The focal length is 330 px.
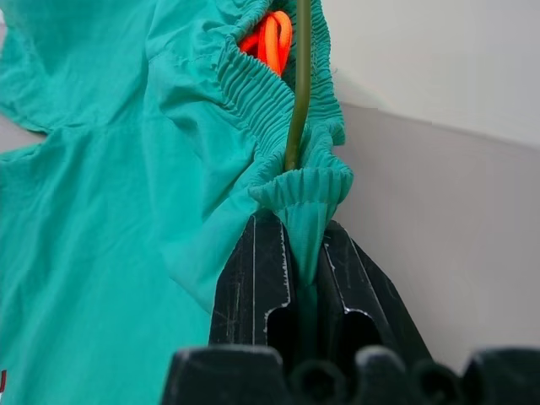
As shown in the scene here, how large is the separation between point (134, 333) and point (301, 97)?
7.11 inches

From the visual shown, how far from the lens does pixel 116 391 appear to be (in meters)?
0.19

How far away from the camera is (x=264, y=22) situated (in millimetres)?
125

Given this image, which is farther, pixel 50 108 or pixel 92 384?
pixel 50 108

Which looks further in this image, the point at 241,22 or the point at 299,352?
the point at 241,22

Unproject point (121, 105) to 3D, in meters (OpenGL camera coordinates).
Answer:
(-0.114, 0.077, -0.263)

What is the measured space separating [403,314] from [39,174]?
26.8 centimetres

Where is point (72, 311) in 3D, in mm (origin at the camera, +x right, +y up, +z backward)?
(-121, -69, -208)

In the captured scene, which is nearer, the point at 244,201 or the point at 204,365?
the point at 204,365

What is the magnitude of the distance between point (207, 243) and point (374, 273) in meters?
0.06

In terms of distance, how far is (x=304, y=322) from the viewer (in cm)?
6.8

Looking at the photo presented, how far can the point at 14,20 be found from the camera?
27.2cm

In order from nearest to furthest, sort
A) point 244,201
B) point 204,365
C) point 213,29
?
point 204,365 → point 244,201 → point 213,29

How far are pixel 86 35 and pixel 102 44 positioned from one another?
16 millimetres

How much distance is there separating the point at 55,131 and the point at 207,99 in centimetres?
18.0

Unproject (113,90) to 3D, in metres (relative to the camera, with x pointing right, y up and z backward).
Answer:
(-0.124, 0.091, -0.270)

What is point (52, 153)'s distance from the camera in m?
0.25

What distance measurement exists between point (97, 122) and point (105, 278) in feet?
0.41

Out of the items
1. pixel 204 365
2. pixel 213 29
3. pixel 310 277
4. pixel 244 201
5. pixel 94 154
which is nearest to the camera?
pixel 204 365

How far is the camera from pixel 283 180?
0.07 metres

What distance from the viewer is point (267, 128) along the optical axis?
11.6cm

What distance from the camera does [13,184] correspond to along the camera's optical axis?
24.3cm

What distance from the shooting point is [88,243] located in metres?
0.23
